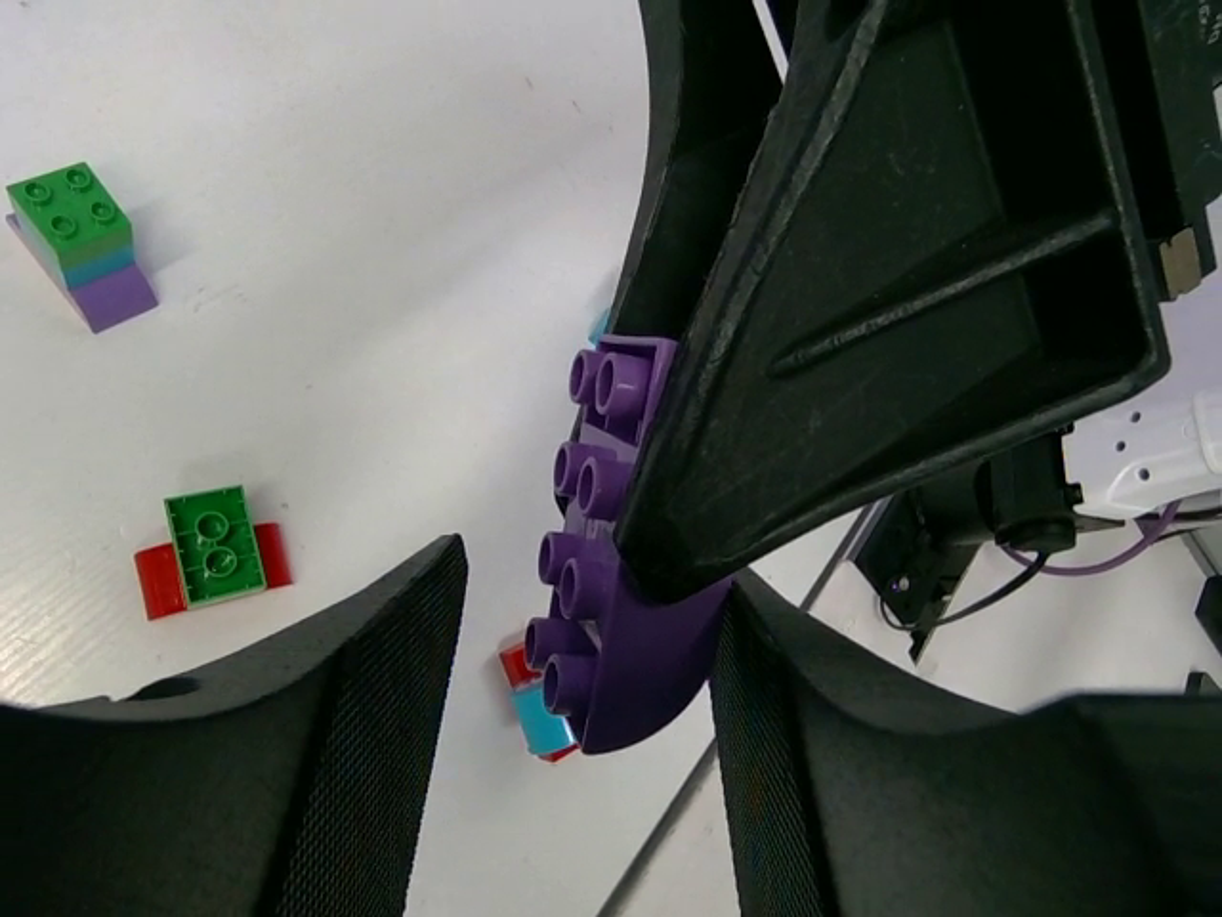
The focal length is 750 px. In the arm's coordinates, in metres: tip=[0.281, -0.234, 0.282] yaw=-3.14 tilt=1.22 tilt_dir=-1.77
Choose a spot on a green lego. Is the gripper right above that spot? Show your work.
Green lego: at (210, 524)
Spot straight below the gripper: (578, 552)
Error right in the image ≈ -0.067 m
Error up in the image ≈ 0.040 m
Image right, in the arm's axes = (cos(yaw), sin(yaw)) = (cos(-3.14), sin(-3.14)) = (-1.000, -0.002)
Image up, in the arm's axes = (-sin(yaw), cos(yaw)) = (0.002, -1.000)
Move = error right · image right + error up · image up = -0.067 · (-1.000, -0.002) + 0.040 · (0.002, -1.000) = (0.067, -0.040) m
New position = tip + move = (0.281, -0.234) + (0.067, -0.040) = (0.348, -0.274) m
Distance to move = √(0.067² + (-0.040)²) = 0.078 m
Lined up (within 0.02 m)? 0.078 ≥ 0.02, so no
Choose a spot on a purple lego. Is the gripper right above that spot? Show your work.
Purple lego: at (625, 660)
Spot straight below the gripper: (578, 552)
Error right in the image ≈ -0.007 m, after correcting for the viewing angle (in raw pixels, the point is right of the landing spot)
Error up in the image ≈ -0.022 m
Image right, in the arm's axes = (cos(yaw), sin(yaw)) = (cos(-3.14), sin(-3.14)) = (-1.000, -0.002)
Image up, in the arm's axes = (-sin(yaw), cos(yaw)) = (0.002, -1.000)
Move = error right · image right + error up · image up = -0.007 · (-1.000, -0.002) + (-0.022) · (0.002, -1.000) = (0.007, 0.022) m
New position = tip + move = (0.281, -0.234) + (0.007, 0.022) = (0.288, -0.212) m
Distance to move = √(0.007² + 0.022²) = 0.023 m
Lined up (within 0.02 m)? 0.023 ≥ 0.02, so no
